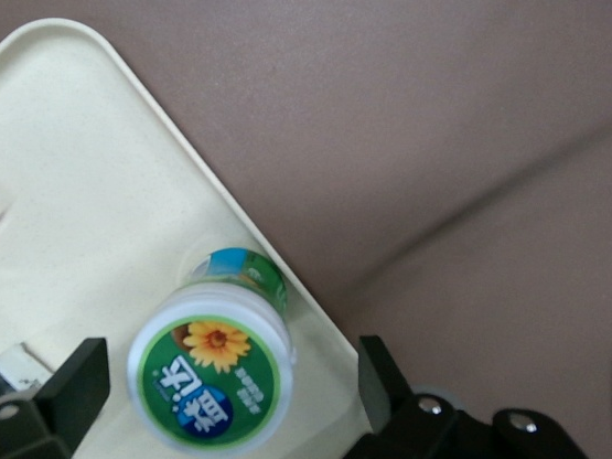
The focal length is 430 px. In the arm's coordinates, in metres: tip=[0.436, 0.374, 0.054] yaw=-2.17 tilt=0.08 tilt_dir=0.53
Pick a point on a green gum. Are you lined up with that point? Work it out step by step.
Green gum: at (213, 365)
Where the gripper would land: (237, 340)
Error right in the picture ≈ -0.005 m
Error up in the picture ≈ 0.002 m
Picture right, in the arm's axes = (cos(yaw), sin(yaw)) = (cos(-2.17), sin(-2.17)) = (-0.564, -0.826)
Picture up, in the arm's axes = (-sin(yaw), cos(yaw)) = (0.826, -0.564)
Move = error right * picture right + error up * picture up = -0.005 * (-0.564, -0.826) + 0.002 * (0.826, -0.564) = (0.004, 0.003) m
Target = tip + move = (0.436, 0.374) + (0.004, 0.003) = (0.440, 0.377) m
Distance to move = sqrt(0.004^2 + 0.003^2) = 0.005 m
Lined up (within 0.02 m)? 0.005 < 0.02, so yes
